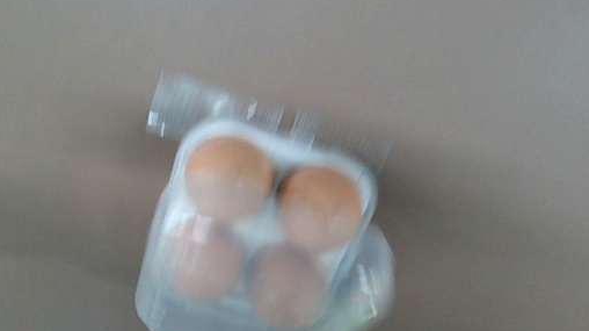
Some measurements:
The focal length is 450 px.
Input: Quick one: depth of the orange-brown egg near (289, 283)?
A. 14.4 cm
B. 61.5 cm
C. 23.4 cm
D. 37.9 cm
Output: C
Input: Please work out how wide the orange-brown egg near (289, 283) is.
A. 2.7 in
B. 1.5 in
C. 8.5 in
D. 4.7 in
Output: B
